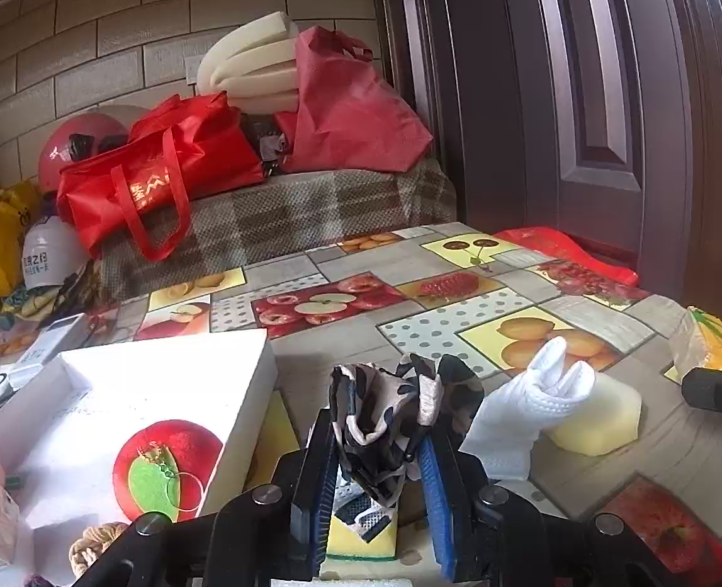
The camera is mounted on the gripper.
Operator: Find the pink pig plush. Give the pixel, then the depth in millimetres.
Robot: Not in view
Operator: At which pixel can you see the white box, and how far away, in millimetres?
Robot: (174, 373), 302 millimeters
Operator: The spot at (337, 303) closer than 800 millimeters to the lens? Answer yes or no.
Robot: Yes
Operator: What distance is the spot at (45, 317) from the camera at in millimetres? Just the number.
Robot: 602
